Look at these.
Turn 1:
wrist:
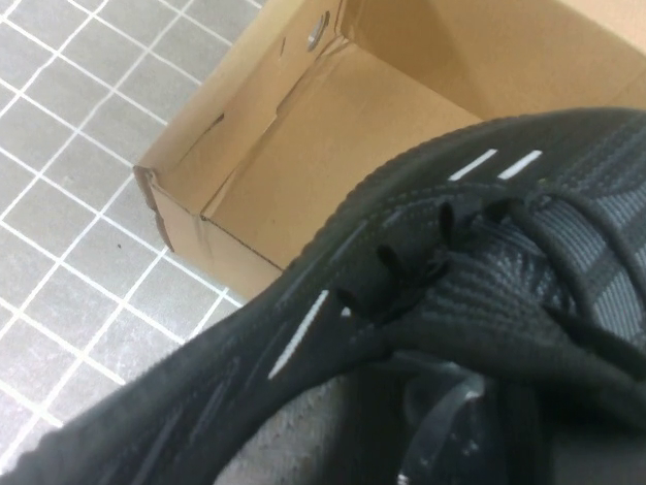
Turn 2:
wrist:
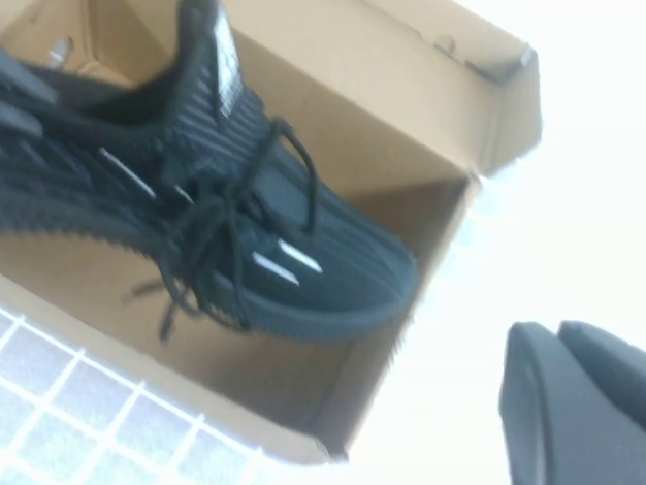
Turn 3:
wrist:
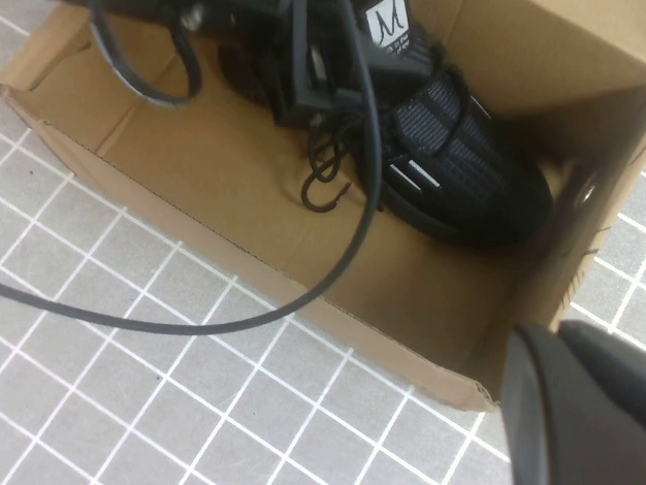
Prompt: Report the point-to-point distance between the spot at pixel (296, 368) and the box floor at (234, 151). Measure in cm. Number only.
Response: 16.9

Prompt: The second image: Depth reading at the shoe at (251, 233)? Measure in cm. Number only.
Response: 26.7

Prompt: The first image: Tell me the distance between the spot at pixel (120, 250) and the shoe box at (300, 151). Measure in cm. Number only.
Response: 14.0

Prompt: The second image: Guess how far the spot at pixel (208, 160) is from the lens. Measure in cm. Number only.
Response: 24.9

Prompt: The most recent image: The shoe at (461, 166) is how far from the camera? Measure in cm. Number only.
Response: 41.7

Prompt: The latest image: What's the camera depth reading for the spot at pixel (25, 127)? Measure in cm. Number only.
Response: 47.0

